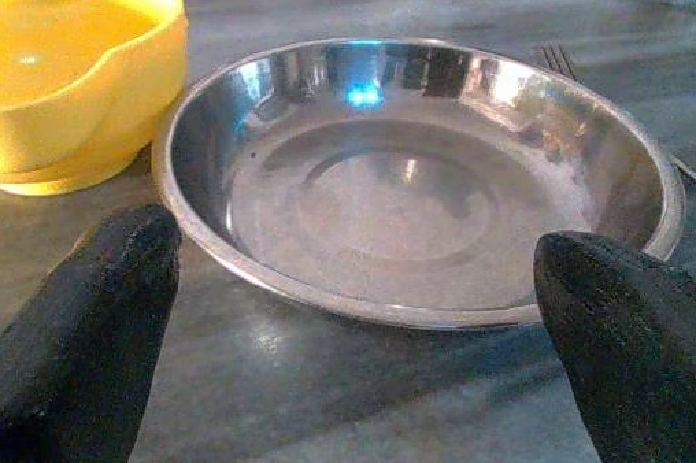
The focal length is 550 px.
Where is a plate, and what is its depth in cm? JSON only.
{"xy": [417, 185], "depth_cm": 20.2}
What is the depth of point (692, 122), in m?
0.252
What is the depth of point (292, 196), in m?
0.199
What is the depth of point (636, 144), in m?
0.185
